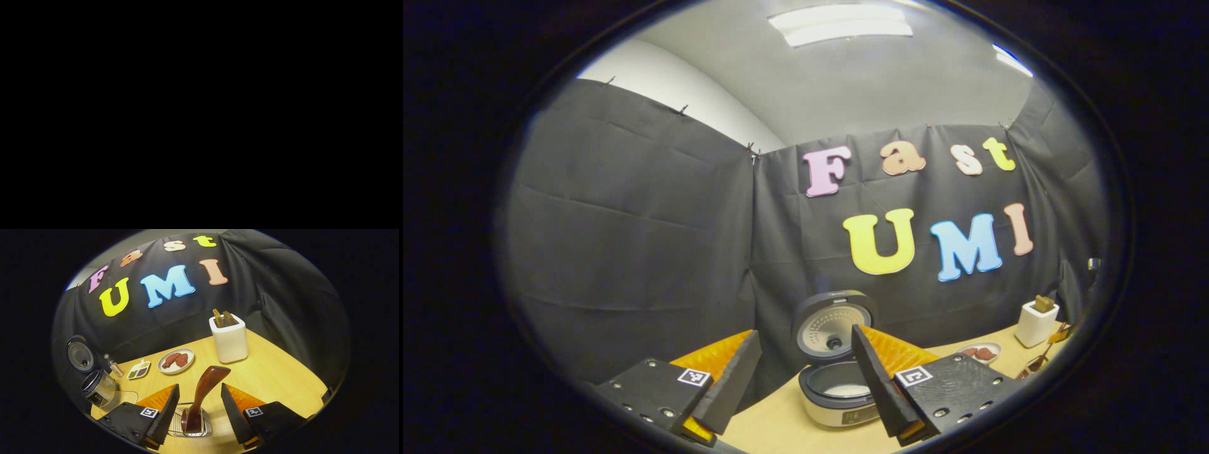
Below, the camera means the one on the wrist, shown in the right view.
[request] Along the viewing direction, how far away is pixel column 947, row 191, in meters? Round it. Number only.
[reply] 0.87
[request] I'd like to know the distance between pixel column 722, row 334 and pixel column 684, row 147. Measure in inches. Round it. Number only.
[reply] 45
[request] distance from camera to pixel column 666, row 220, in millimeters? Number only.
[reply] 742
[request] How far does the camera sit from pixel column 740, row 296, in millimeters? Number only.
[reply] 994
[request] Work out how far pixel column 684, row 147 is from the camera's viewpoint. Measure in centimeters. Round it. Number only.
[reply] 90
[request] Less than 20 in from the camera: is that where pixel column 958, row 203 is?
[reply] No
